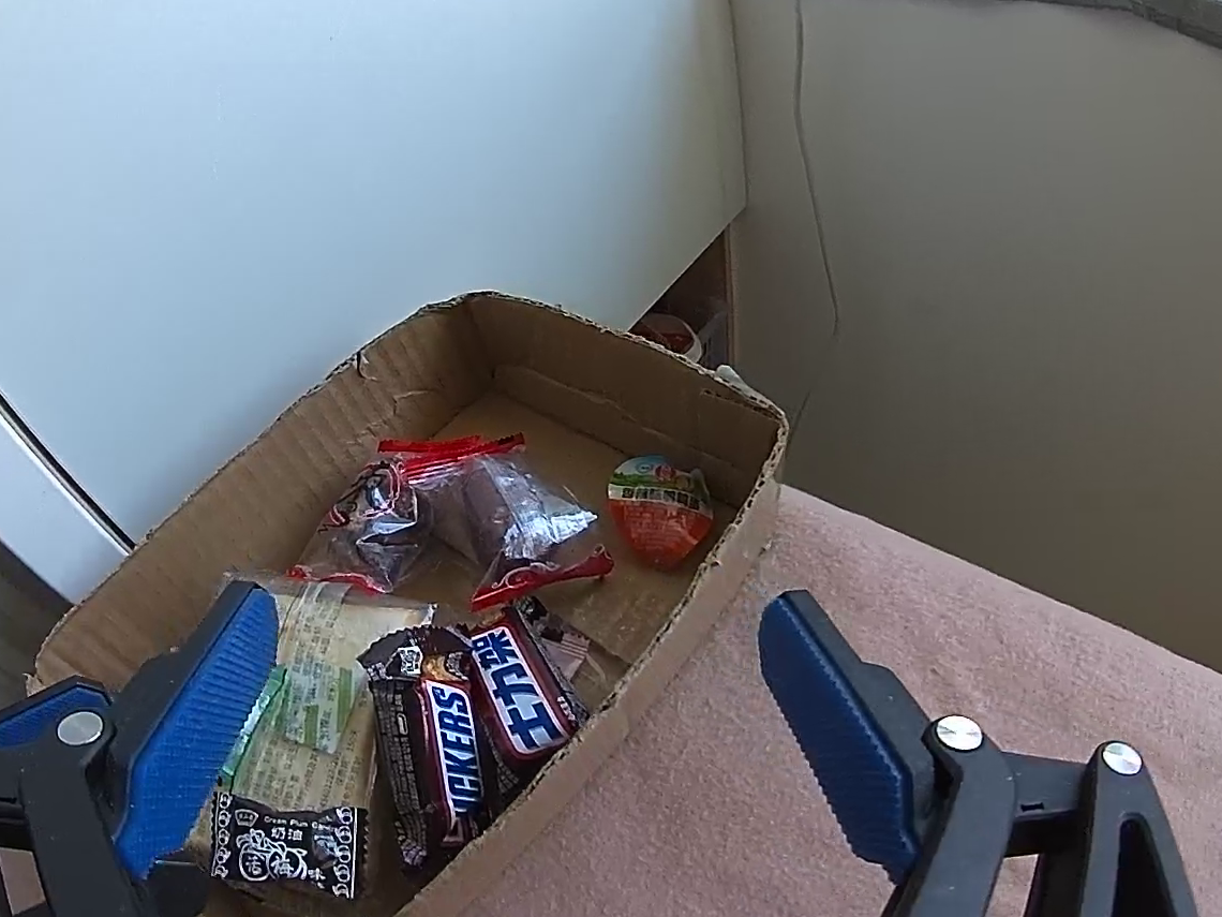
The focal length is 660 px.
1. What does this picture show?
It shows a gripper's view of an open cardboard box containing various packaged sweets and snacks.
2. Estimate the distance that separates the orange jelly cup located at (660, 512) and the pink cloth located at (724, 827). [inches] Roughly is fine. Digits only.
4
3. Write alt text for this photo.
A cardboard box of wrapped snacks sits by a pink fabric surface, with blue-padded gripper fingers in front.
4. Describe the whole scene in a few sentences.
An open cardboard box holds an assortment of wrapped snacks, including two Snickers bars, clear packets with red ends and an orange jelly cup. A pink fabric surface lies to the right of the box, with a smooth white panel and a plain wall behind. Two black gripper fingers with blue pads reach in from the bottom corners.
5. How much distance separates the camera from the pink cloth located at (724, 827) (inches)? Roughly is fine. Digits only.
7
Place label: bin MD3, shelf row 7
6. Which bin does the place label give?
The label gives bin MD3.
